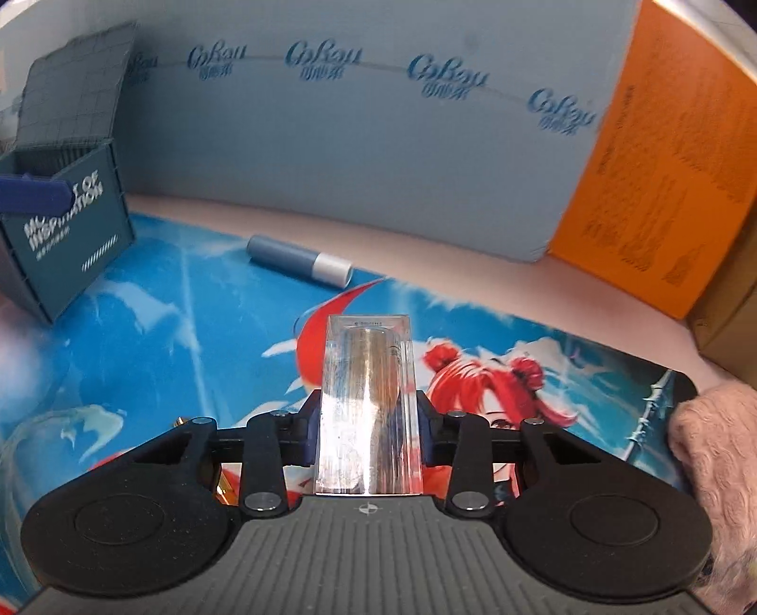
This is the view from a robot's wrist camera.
How much is the width of the marker near (293, 259)? In cm, please. Answer in JSON.
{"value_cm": 1.9}

